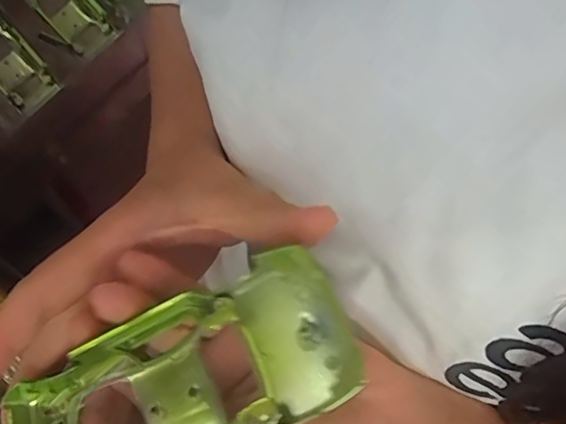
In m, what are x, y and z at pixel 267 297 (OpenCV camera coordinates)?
(-0.006, 0.030, 0.184)

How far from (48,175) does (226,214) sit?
0.44m

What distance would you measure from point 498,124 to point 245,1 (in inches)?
4.18

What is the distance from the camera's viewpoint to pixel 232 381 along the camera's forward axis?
19.9 cm

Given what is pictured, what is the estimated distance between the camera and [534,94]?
173mm

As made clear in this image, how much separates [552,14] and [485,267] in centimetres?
7.4

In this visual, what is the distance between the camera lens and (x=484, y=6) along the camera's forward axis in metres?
0.17

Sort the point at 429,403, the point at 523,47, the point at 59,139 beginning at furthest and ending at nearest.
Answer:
the point at 59,139 > the point at 429,403 > the point at 523,47

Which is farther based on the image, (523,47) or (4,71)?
(4,71)

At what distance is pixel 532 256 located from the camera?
17.8 centimetres

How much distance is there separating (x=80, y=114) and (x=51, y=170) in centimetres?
6.8

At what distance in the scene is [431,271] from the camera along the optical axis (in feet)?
0.65

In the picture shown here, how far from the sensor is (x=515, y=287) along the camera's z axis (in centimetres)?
18.1

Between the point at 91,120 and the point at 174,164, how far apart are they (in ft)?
1.25

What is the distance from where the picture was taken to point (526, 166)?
177 millimetres

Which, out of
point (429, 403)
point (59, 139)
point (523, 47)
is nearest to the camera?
point (523, 47)

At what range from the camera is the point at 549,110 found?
0.562ft

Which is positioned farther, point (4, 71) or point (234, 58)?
point (4, 71)

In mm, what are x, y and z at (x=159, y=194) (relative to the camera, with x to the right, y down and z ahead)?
(-51, -6, 216)

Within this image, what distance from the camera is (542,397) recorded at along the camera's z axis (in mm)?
182

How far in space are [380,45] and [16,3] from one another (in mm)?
508

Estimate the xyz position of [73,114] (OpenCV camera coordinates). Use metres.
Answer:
(-0.219, -0.099, 0.554)
